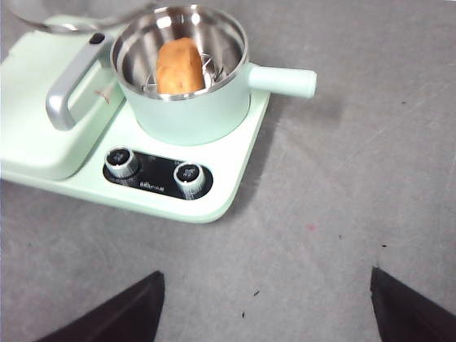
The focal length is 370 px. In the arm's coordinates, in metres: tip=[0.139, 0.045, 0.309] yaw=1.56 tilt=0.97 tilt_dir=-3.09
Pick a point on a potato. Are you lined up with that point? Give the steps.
Potato: pixel (180, 65)
Where the gripper would land if lowered vertically: below the picture
Error right in the picture ≈ -0.111 m
Error up in the picture ≈ 0.306 m
Picture right, in the arm's axes = (cos(yaw), sin(yaw)) = (cos(1.56), sin(1.56)) = (0.011, 1.000)
Picture up, in the arm's axes = (-sin(yaw), cos(yaw)) = (-1.000, 0.011)
Move = error right × picture right + error up × picture up = -0.111 × (0.011, 1.000) + 0.306 × (-1.000, 0.011) = (-0.307, -0.108) m
New position = tip + move = (0.139, 0.045) + (-0.307, -0.108) = (-0.168, -0.063) m
Length of the move = √((-0.307)² + (-0.108)²) = 0.325 m
Lined up (within 0.02 m)? 0.325 ≥ 0.02, so no
